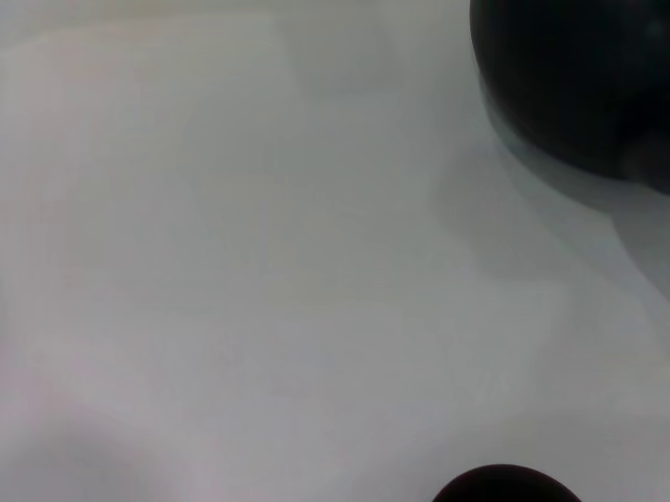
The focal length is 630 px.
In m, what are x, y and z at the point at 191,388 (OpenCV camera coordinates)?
(-0.050, 0.045, 0.212)

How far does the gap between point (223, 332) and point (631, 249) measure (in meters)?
0.15

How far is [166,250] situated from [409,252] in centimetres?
9.0

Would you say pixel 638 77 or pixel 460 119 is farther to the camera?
pixel 460 119

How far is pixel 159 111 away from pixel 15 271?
0.277ft

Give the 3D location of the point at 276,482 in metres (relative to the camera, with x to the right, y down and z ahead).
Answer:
(-0.020, 0.072, 0.200)

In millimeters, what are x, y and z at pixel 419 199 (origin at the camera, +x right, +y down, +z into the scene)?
(30, -21, 248)

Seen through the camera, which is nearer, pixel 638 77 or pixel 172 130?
pixel 638 77

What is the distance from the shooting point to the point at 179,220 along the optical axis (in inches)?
9.46

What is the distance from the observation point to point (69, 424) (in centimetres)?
20.6

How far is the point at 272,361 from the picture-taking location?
217 mm

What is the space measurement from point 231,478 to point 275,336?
4.8 centimetres

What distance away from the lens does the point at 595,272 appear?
236mm

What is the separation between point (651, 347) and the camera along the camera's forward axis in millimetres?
223

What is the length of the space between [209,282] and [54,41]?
13.7 cm

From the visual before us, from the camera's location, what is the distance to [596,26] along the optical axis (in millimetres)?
198

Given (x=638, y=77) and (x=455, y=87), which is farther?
(x=455, y=87)

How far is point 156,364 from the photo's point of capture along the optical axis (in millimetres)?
215

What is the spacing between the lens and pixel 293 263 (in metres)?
0.23

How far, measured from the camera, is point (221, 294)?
22.7 cm

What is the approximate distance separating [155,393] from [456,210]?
12.8cm
